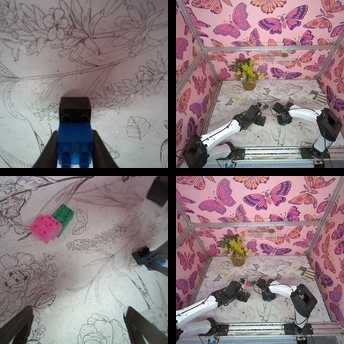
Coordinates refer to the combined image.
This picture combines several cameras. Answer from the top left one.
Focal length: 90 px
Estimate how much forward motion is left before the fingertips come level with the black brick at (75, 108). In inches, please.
0.4
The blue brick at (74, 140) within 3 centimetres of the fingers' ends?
Yes
